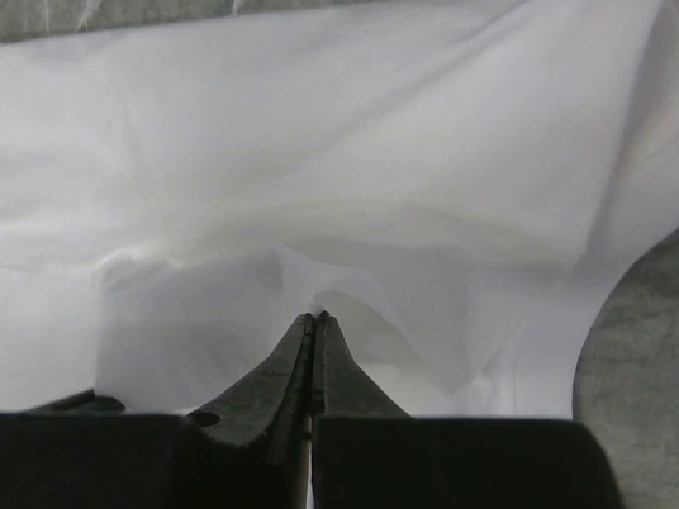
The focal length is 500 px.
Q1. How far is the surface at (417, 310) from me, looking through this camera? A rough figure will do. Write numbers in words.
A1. Twenty centimetres

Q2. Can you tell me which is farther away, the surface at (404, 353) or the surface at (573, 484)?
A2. The surface at (404, 353)

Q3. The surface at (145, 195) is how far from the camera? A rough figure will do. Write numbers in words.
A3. Twenty-four centimetres

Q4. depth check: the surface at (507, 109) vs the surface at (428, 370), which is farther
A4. The surface at (428, 370)

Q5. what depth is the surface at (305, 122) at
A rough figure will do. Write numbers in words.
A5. Nineteen centimetres

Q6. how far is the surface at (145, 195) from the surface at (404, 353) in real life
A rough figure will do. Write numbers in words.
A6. Fifteen centimetres

